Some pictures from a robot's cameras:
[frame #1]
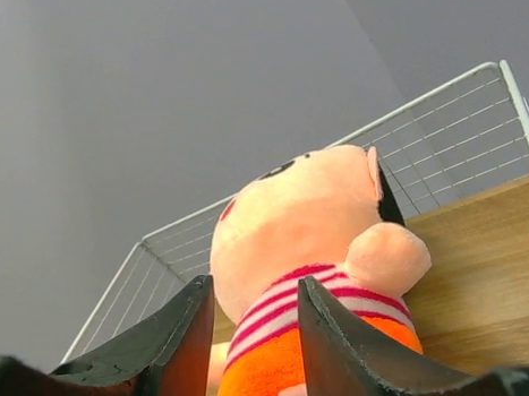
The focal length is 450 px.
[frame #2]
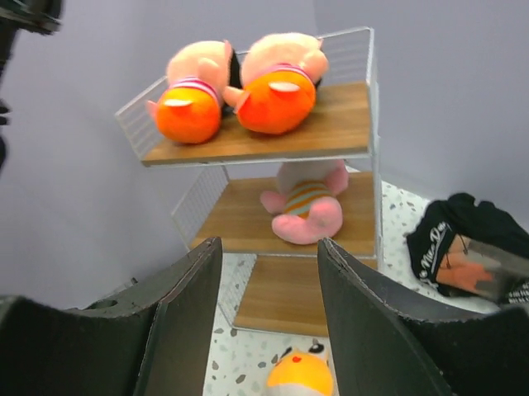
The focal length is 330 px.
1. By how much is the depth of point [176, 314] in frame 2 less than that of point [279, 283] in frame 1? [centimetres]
11.3 cm
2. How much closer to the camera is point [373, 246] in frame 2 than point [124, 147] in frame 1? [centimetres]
12.0 cm
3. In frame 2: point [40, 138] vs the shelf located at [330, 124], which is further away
point [40, 138]
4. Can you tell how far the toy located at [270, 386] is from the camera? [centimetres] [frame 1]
15.3 cm
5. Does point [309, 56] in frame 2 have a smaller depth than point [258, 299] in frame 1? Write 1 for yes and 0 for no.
0
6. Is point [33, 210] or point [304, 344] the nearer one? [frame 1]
point [304, 344]
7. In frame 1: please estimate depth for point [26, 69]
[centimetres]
50.1 cm
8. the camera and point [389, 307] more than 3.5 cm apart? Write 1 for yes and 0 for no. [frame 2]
1
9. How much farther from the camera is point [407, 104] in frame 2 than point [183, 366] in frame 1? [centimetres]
67.1 cm
